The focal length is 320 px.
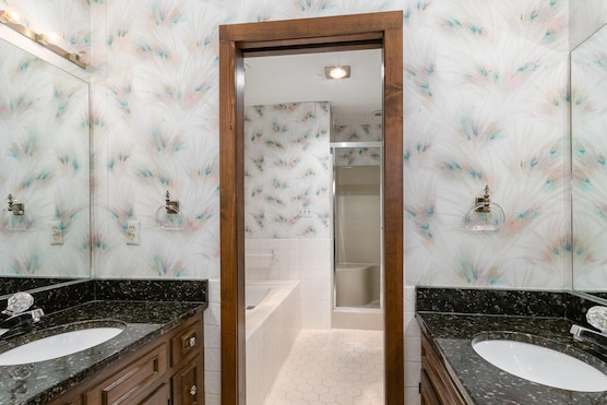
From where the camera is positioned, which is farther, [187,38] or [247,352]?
[247,352]

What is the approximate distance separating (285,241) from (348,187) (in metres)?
1.09

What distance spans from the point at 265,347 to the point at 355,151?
2.61 meters

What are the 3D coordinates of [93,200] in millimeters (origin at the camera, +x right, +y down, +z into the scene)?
(-1059, -9, 1679)

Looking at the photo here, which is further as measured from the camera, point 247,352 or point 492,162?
point 247,352

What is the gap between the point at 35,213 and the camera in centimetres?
142

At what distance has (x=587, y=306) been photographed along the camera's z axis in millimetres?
1155

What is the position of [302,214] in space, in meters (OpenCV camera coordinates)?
(0.00, 0.14, 3.60)

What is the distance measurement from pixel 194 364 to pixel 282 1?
1692 millimetres

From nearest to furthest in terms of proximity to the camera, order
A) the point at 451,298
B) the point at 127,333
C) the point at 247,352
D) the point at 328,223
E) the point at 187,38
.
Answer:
the point at 127,333 < the point at 451,298 < the point at 187,38 < the point at 247,352 < the point at 328,223

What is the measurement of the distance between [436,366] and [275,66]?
8.04 feet

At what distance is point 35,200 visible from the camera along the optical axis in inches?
56.0

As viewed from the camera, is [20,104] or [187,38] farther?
[187,38]

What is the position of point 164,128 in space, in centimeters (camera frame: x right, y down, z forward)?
(-68, -36, 162)

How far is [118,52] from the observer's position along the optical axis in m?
1.66

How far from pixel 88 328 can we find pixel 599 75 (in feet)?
7.02

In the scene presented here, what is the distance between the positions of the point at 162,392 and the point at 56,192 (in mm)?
1009

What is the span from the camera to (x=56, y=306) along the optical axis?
144 centimetres

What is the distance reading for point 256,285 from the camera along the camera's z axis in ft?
11.2

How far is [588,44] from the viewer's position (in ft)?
3.97

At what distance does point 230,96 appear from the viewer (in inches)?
60.5

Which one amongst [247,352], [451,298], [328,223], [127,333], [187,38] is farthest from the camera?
[328,223]

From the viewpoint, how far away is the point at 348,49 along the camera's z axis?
1.58 metres
